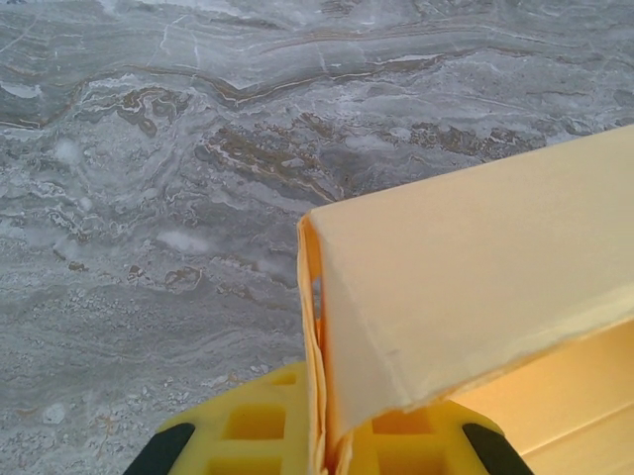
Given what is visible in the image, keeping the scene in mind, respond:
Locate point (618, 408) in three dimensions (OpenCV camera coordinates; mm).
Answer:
(125, 72, 162)

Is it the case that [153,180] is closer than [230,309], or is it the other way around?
[230,309]

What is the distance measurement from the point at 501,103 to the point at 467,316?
0.341 meters

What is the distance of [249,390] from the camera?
0.075 meters

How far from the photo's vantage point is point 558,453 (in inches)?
6.36

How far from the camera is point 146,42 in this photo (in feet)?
1.070

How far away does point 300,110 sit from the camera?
0.313 metres

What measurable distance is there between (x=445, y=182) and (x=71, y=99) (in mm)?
308

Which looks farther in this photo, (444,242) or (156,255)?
(156,255)

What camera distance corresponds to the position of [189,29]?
1.114 ft

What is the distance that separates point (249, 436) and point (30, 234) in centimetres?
24.4

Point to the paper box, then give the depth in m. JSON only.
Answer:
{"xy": [475, 267], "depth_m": 0.072}

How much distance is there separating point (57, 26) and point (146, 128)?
5.36 inches

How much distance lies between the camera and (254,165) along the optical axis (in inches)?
11.19

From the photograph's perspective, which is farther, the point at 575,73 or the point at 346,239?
the point at 575,73

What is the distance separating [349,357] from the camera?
0.070 meters

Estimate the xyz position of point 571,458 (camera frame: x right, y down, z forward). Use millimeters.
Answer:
(106, 94, 164)

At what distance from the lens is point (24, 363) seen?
20.9 centimetres
